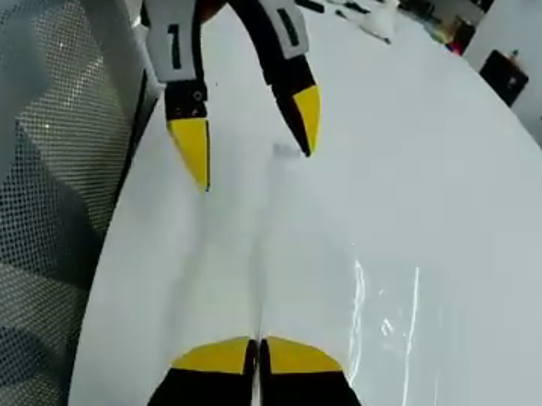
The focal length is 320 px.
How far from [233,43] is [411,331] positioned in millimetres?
451

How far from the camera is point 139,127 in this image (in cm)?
30.3

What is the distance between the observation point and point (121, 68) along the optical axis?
0.899 feet

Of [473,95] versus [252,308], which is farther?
[473,95]

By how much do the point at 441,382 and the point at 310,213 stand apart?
0.20 metres

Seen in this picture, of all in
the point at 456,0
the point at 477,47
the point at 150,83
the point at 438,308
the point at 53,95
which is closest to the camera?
the point at 53,95

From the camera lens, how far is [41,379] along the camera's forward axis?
14.5cm

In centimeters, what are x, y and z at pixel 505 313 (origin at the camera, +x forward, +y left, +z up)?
(28.9, -28.0, -13.6)

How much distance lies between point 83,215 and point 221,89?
21.7 cm

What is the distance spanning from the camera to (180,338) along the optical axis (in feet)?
0.60

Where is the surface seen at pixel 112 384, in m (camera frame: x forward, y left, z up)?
(0.149, 0.090, -0.109)

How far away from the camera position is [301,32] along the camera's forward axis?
0.18 metres

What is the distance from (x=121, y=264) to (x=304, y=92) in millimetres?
168

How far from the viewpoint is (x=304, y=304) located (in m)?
0.23

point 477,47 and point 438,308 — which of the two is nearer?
point 438,308

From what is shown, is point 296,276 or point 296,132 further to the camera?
point 296,276

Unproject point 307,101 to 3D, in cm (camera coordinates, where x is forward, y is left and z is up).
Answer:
(20.4, -2.5, 6.7)

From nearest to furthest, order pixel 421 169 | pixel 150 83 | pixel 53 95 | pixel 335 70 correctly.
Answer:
pixel 53 95
pixel 150 83
pixel 421 169
pixel 335 70

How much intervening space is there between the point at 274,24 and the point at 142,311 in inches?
7.85

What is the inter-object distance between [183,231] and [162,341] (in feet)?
0.28

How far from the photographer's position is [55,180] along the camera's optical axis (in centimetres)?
19.7

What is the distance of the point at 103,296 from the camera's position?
0.18 meters

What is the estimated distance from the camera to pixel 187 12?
0.499 feet
